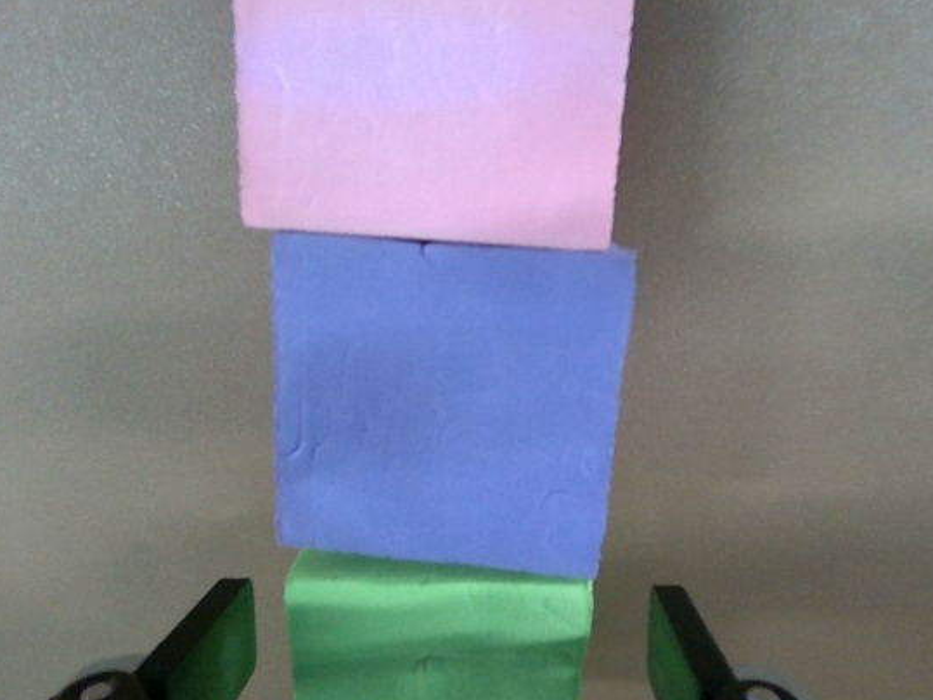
Determine how far the end effector tips are from the purple block located at column 449, row 373. 3.1 in.
Point the gripper at the pink block located at column 430, row 87: going by the camera picture, up or down? Up.
